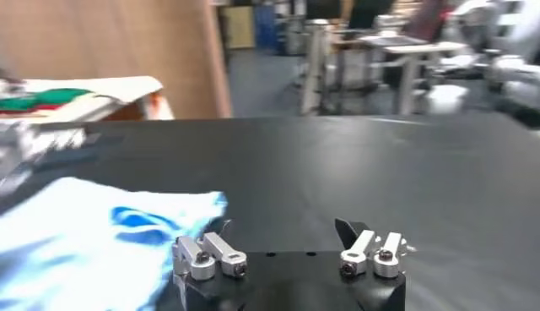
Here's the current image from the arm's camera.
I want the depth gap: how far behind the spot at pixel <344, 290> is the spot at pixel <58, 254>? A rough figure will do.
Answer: 19 centimetres
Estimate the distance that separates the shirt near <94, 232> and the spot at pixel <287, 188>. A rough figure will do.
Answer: 27 centimetres
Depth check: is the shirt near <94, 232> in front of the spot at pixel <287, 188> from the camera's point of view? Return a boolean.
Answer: True
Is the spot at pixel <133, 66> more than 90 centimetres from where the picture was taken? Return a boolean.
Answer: True
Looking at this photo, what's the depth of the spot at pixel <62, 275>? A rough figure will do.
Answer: 30 centimetres
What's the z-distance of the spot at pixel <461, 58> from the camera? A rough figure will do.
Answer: 174 centimetres
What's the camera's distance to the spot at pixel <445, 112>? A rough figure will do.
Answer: 256 centimetres
